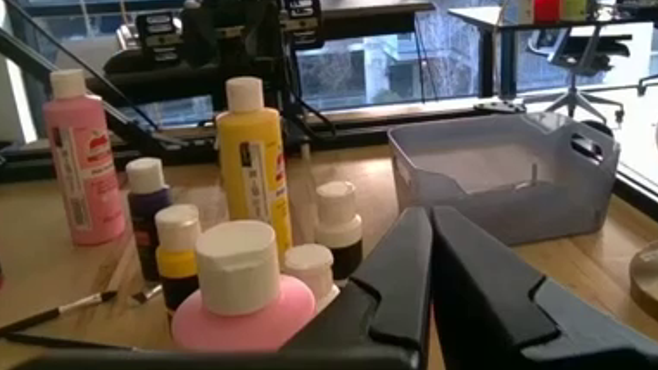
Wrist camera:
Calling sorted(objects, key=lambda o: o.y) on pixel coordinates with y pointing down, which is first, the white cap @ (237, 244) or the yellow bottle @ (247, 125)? The yellow bottle.
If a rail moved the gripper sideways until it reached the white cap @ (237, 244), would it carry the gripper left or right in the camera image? Left.
